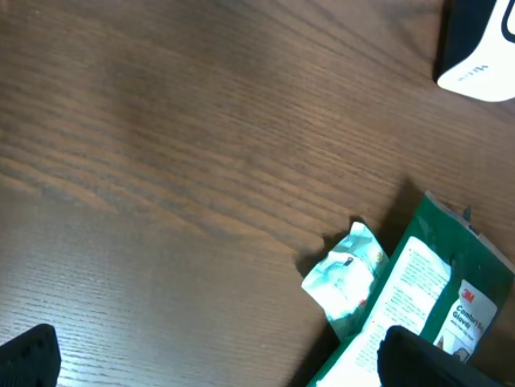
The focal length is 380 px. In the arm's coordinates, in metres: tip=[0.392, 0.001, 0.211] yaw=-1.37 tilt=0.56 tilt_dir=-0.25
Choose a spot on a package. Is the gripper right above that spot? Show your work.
Package: at (338, 280)
Going straight down, the gripper lands at: (140, 262)
Error right in the picture: about 0.163 m
Error up in the picture: about -0.015 m
Picture right, in the arm's axes = (cos(yaw), sin(yaw)) = (cos(-1.37), sin(-1.37)) = (0.199, -0.980)
Picture up, in the arm's axes = (-sin(yaw), cos(yaw)) = (0.980, 0.199)
Move = error right * picture right + error up * picture up = 0.163 * (0.199, -0.980) + (-0.015) * (0.980, 0.199) = (0.018, -0.163) m
Goal = tip + move = (0.392, 0.001) + (0.018, -0.163) = (0.410, -0.162) m
Distance to move = sqrt(0.018^2 + (-0.163)^2) = 0.164 m
Lined up (within 0.02 m)? 0.164 >= 0.02, so no
